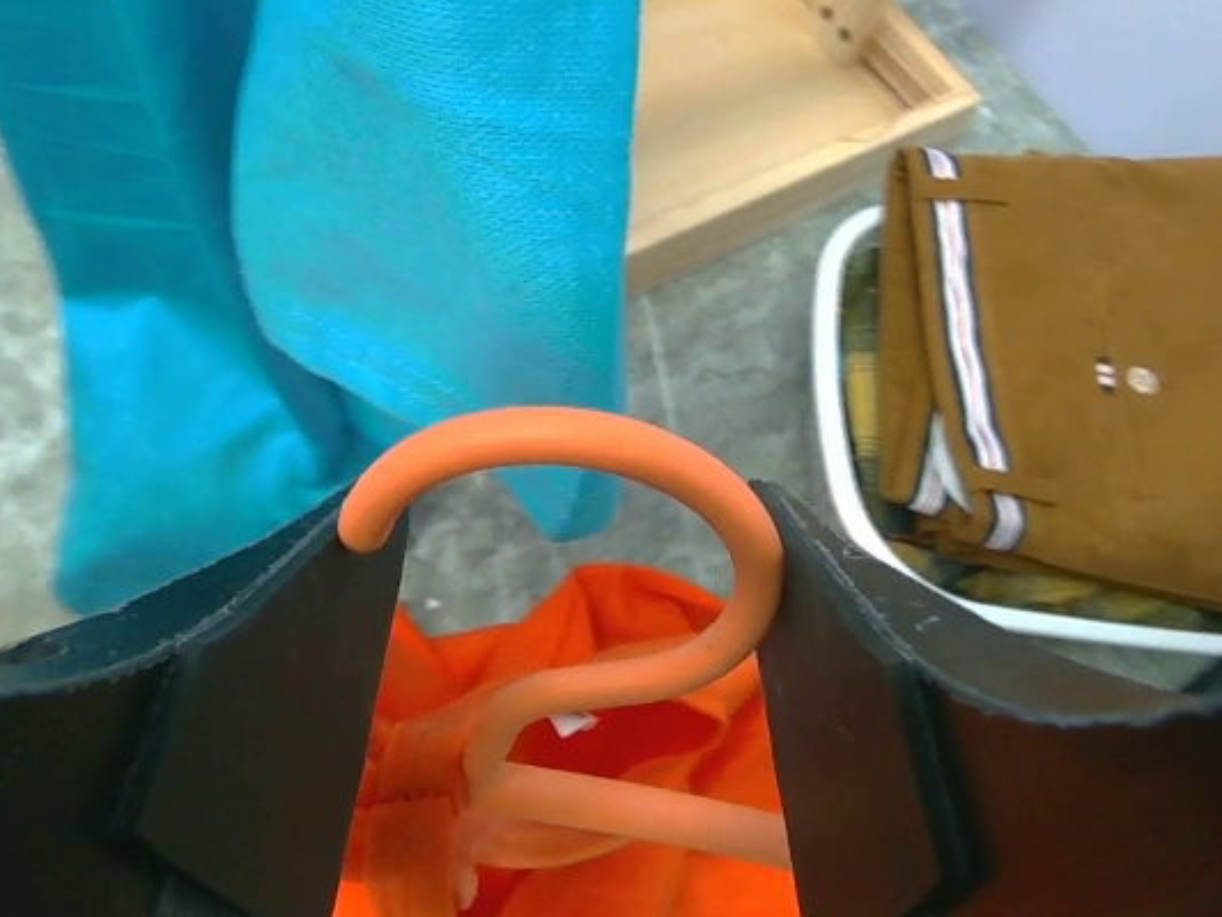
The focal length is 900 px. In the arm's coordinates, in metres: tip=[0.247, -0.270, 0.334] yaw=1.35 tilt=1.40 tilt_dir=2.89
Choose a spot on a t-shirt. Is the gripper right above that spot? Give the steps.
T-shirt: at (570, 752)
Spot straight below the gripper: (576, 496)
Offset right in the picture ~ 0.045 m
Offset up in the picture ~ 0.000 m
Picture right, in the arm's axes = (cos(yaw), sin(yaw)) = (cos(1.35), sin(1.35)) = (0.219, 0.976)
Picture up, in the arm's axes = (-sin(yaw), cos(yaw)) = (-0.976, 0.219)
Move = offset right * picture right + offset up * picture up = 0.045 * (0.219, 0.976) + 0.000 * (-0.976, 0.219) = (0.010, 0.044) m
Goal = tip + move = (0.247, -0.270) + (0.010, 0.044) = (0.257, -0.226) m
Length of the move = sqrt(0.010**2 + 0.044**2) = 0.045 m
Lined up (within 0.02 m)? 0.045 >= 0.02, so no
